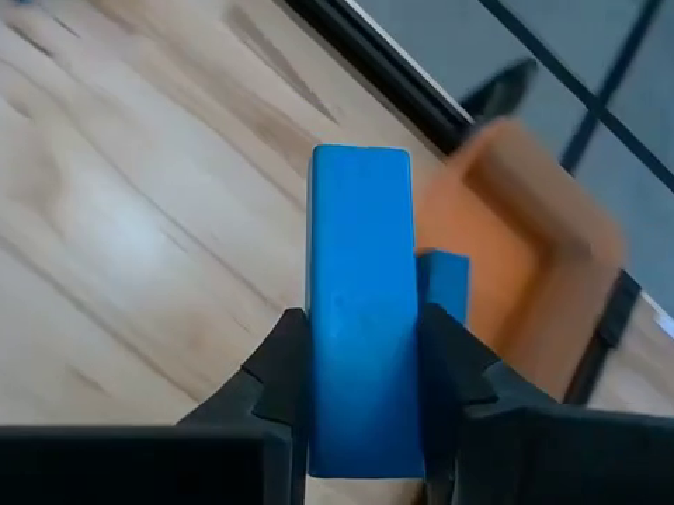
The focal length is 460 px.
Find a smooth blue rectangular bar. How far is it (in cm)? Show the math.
Pixel: (362, 309)
Edge pixels: (362, 147), (368, 478)
Size in pixels = sqrt((368 - 362)^2 + (478 - 147)^2) = 331 px
Physical size ≈ 7.4 cm
Depth = focal length * physical size / size in pixels = 460 * 7.4 / 331 = 10.3 cm
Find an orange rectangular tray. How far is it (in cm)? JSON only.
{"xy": [511, 240], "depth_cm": 35.1}
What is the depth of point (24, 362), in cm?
23.2
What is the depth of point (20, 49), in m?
0.260
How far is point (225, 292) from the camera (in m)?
0.273
